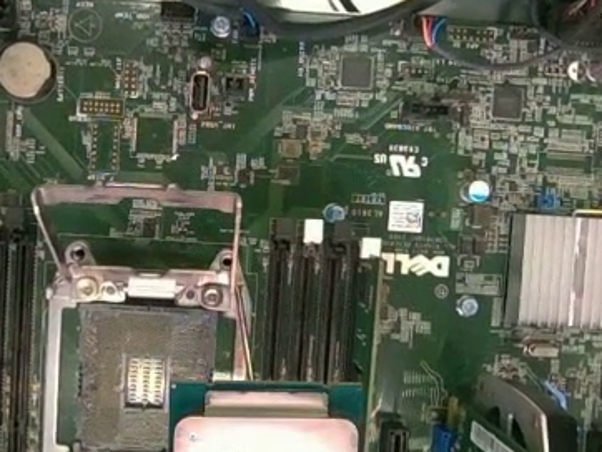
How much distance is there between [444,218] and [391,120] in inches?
1.69

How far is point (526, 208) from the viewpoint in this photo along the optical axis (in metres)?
0.264

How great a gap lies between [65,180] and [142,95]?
43mm

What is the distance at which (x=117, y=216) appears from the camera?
0.800 feet

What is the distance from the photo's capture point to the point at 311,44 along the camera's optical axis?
0.823 feet

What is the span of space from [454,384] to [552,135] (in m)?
0.104

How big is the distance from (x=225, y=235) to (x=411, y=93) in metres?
0.089

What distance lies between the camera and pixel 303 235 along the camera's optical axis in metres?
0.242

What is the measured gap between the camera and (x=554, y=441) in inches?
7.69

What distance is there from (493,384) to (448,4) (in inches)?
5.77

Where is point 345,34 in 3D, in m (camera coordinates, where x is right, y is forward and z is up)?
(0.016, 0.246, 0.071)

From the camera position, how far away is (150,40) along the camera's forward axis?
0.797 feet

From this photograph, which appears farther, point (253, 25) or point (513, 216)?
point (513, 216)

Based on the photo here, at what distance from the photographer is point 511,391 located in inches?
8.55

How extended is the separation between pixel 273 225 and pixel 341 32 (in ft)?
0.248

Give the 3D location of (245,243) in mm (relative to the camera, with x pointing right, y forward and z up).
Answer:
(-22, 250, -7)

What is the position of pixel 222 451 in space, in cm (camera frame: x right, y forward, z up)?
(-1.7, 14.3, -4.9)

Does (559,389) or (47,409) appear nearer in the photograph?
(47,409)

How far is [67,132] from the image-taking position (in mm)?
240

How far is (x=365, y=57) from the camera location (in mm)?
253

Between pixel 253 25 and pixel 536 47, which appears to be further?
pixel 536 47
